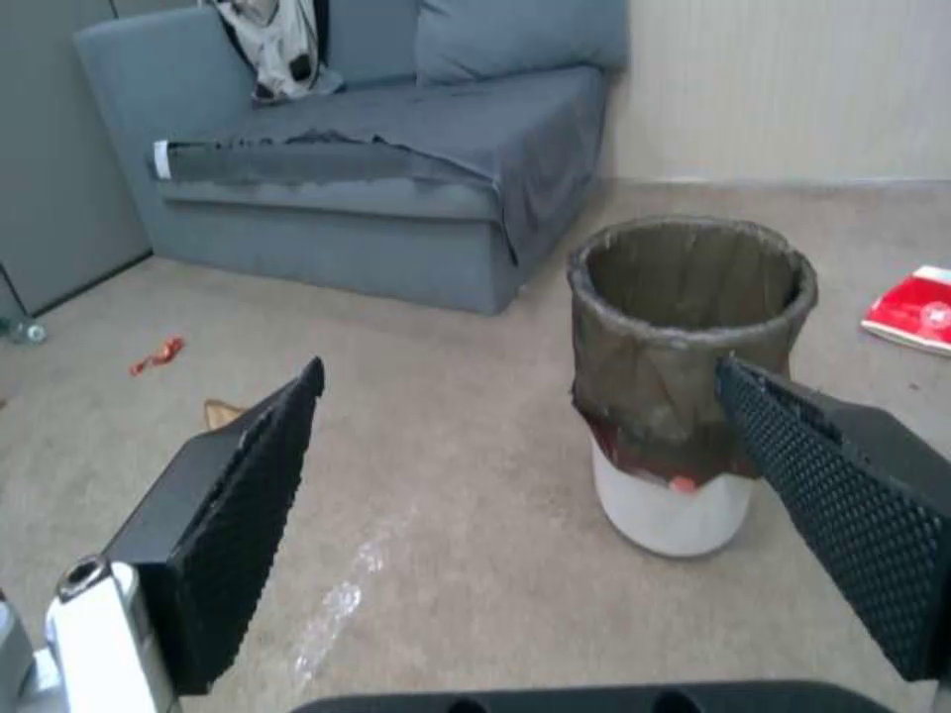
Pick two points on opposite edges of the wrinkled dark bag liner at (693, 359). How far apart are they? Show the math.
True size ≈ 27.1 cm
Edge pixels: (693, 218), (693, 479)
Apparent size = 479 − 218 = 261 px
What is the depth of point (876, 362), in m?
0.762
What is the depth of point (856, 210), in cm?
116.5
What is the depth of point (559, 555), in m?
0.604
